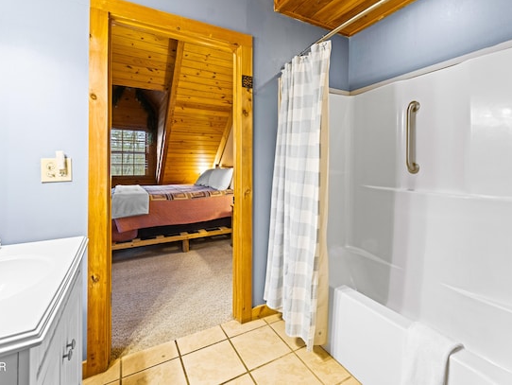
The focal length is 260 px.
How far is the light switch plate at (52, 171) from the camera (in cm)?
130.3
